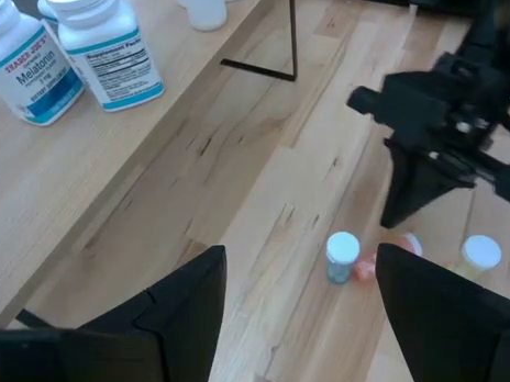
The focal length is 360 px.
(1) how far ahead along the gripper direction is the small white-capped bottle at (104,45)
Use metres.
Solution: 0.148 metres
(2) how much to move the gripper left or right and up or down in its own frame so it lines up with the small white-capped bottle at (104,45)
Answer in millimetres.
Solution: left: 114 millimetres / up: 71 millimetres
